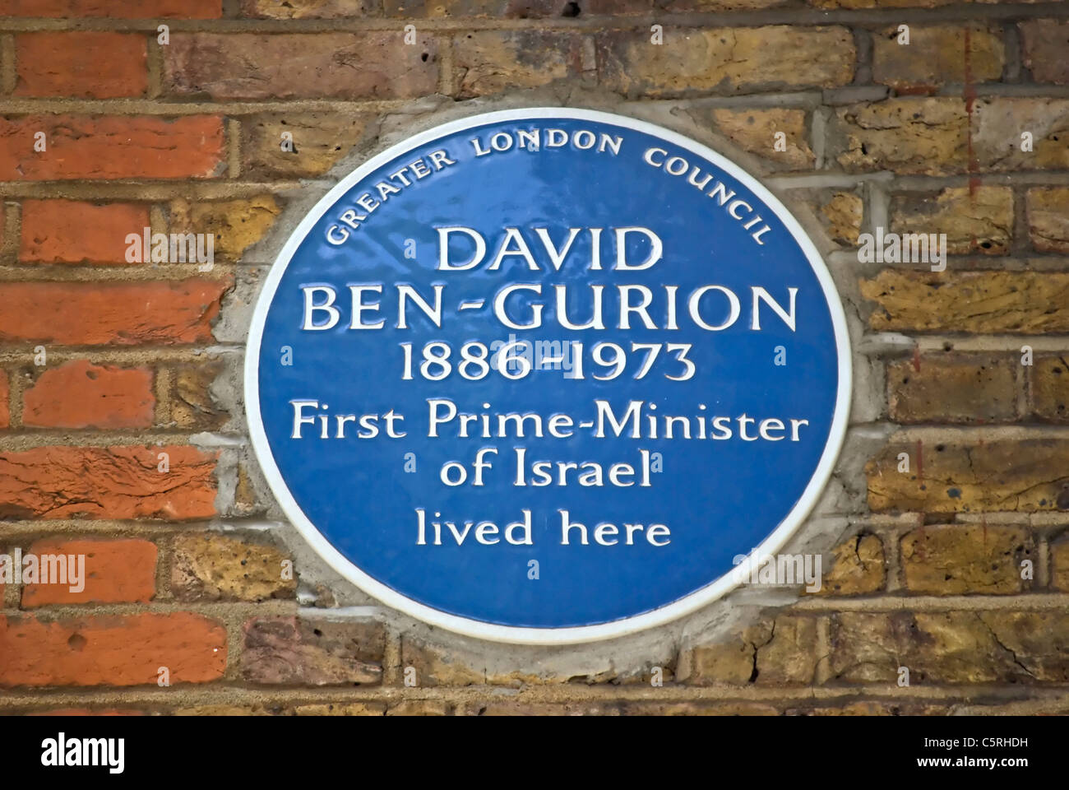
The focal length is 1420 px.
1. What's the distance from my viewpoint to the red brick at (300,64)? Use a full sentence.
The red brick at (300,64) appears at a camera distance of 117.9 cm.
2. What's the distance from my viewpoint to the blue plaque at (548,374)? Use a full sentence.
The blue plaque at (548,374) appears at a camera distance of 114.8 cm.
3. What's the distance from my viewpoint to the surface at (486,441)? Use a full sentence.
The surface at (486,441) appears at a camera distance of 114.4 cm.
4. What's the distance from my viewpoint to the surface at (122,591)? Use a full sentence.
The surface at (122,591) appears at a camera distance of 114.4 cm.
